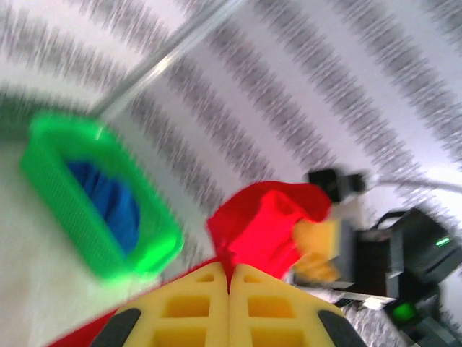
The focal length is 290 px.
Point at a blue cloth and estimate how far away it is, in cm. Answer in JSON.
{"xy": [111, 196], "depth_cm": 58.2}
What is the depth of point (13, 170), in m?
0.53
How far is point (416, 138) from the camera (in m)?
0.62
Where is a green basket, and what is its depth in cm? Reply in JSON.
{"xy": [61, 139], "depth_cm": 60.6}
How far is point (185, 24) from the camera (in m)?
0.66
